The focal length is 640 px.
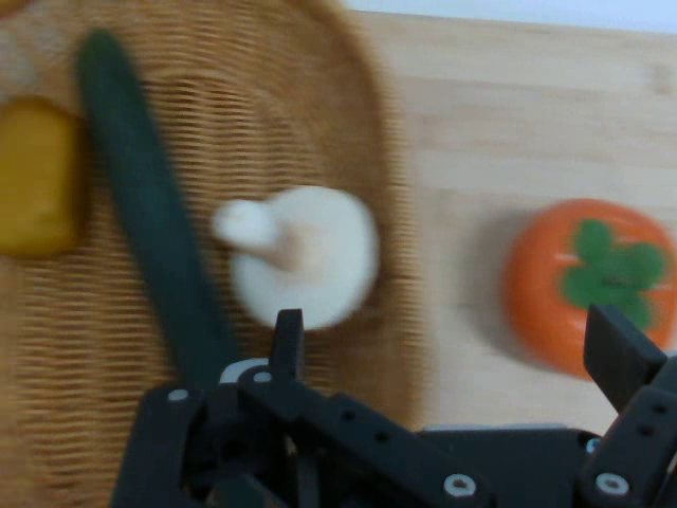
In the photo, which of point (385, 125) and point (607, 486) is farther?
point (385, 125)

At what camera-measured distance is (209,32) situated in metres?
0.380

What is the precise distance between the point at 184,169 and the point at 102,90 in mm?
59

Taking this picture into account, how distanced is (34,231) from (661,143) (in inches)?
13.72

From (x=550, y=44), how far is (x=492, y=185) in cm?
10.3

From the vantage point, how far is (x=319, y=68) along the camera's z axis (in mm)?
359

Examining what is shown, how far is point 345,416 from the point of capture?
0.386 feet

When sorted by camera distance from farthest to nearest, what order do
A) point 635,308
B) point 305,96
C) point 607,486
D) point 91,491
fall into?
point 305,96 → point 91,491 → point 635,308 → point 607,486

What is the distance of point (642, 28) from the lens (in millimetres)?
399

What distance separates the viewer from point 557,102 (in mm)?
387

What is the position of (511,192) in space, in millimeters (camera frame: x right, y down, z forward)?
(100, -35, 371)

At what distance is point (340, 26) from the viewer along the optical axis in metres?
0.333

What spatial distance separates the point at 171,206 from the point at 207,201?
0.041 metres

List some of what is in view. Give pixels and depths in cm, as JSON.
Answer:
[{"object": "mushroom", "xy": [307, 254], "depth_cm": 31.2}, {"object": "cucumber", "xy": [148, 232], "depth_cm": 31.8}, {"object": "orange persimmon", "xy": [581, 282], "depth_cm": 28.8}]

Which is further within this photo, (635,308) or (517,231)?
(517,231)

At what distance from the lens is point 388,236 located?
304 millimetres

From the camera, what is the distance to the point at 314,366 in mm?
333

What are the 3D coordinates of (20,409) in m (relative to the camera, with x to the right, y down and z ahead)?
(-0.165, 0.081, 0.335)
